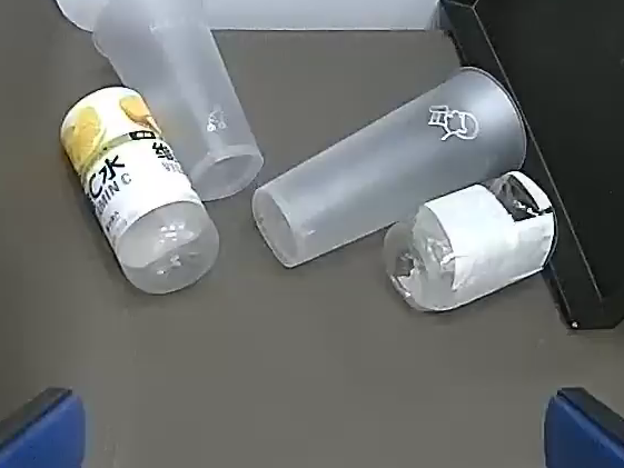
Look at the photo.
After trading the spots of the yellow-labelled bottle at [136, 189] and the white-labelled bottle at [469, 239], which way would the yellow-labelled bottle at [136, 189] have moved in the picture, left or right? right
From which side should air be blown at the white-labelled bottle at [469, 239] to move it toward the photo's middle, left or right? right
